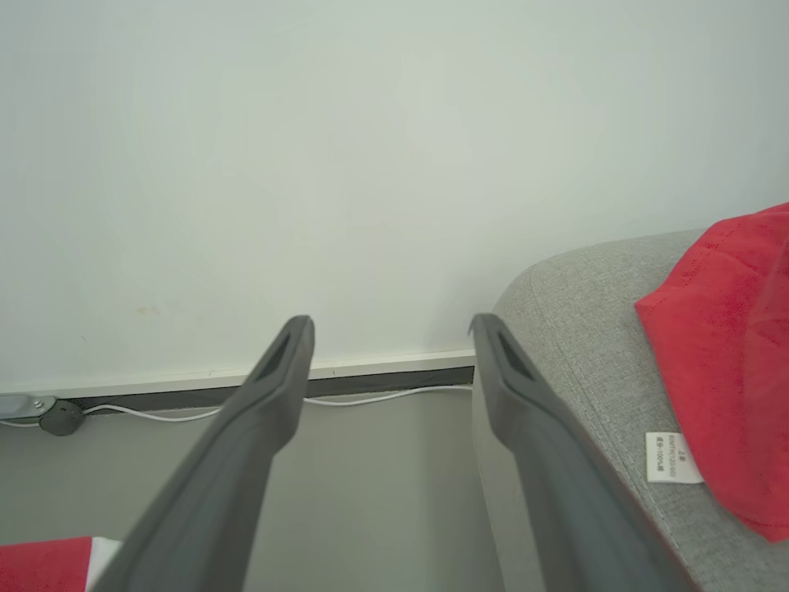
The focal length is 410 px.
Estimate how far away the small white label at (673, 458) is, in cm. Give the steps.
Real size: about 2.2 cm
Edge pixels: (673, 432), (673, 483)
Apparent size = 483 - 432 = 51 px
Depth = focal length * real size / apparent size = 410 * 2.2 / 51 = 17.7 cm
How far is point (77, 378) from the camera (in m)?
0.625
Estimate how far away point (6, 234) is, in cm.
48.4
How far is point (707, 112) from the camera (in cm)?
40.8
